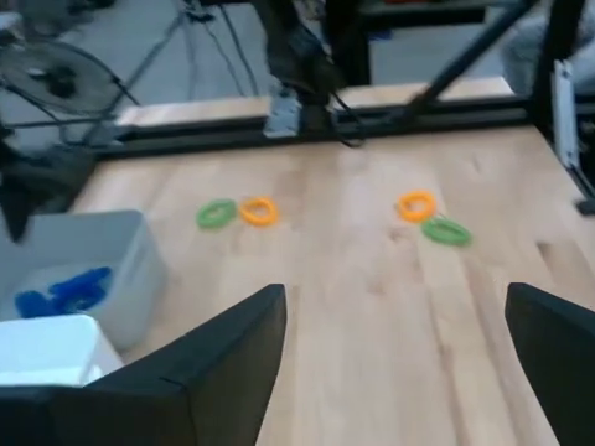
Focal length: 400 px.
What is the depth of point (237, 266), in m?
0.48
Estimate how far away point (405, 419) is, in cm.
34.6
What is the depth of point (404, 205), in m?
0.53
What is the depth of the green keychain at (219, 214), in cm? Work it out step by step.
Actual size ≈ 5.4 cm
Edges: (197, 214), (236, 214)
Apparent size = 236 - 197 = 39 px
Depth = focal length × actual size / apparent size = 400 × 5.4 / 39 = 55.4 cm
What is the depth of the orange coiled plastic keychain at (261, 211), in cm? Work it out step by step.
Actual size ≈ 5.1 cm
Edges: (239, 211), (277, 211)
Apparent size = 277 - 239 = 38 px
Depth = focal length × actual size / apparent size = 400 × 5.1 / 38 = 53.7 cm
